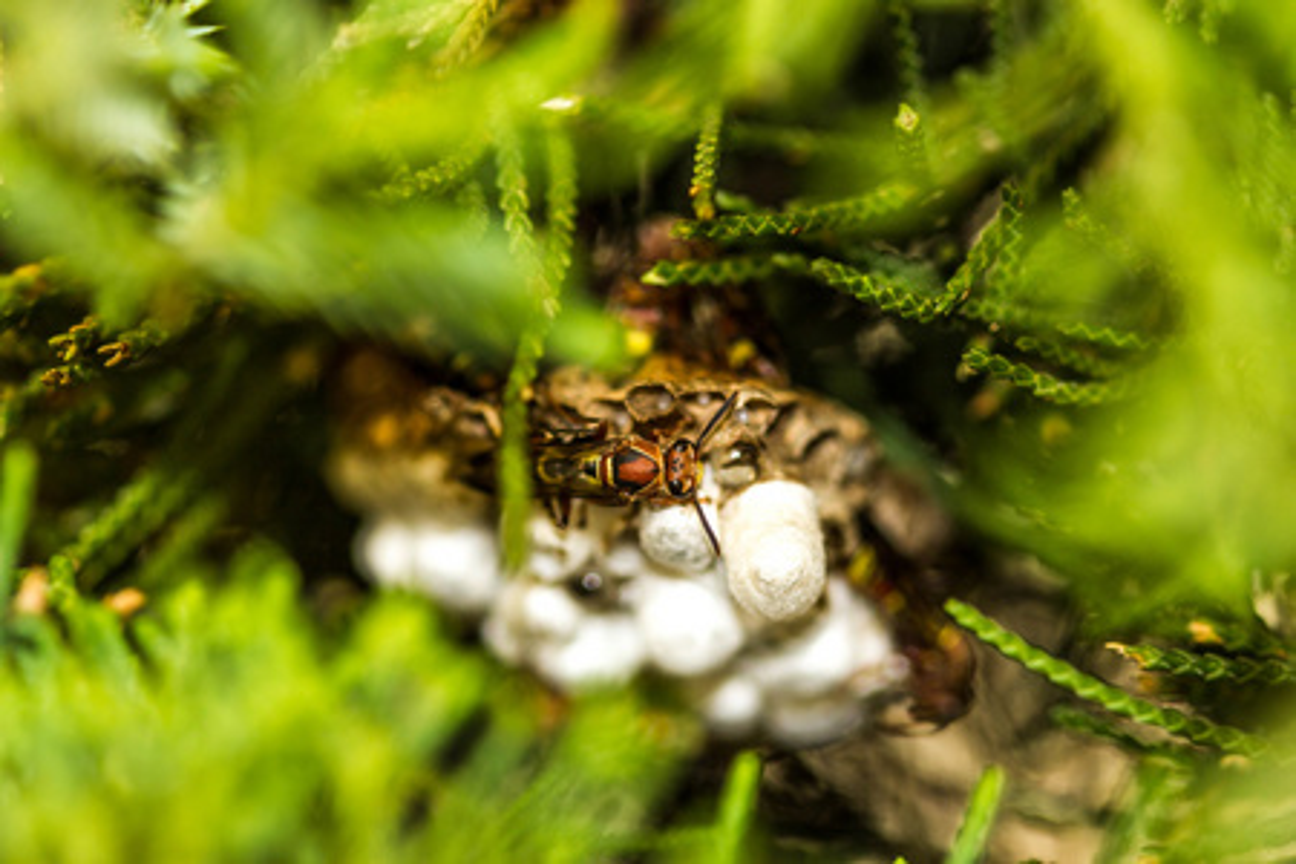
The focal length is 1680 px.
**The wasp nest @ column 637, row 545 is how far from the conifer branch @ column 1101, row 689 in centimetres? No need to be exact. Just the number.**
3

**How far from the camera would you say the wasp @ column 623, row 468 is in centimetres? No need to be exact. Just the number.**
10

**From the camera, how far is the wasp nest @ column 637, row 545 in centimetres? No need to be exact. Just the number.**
11

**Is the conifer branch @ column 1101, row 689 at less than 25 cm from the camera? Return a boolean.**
true

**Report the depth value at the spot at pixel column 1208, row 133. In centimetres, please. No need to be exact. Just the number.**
10

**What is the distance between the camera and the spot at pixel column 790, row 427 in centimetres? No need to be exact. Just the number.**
11

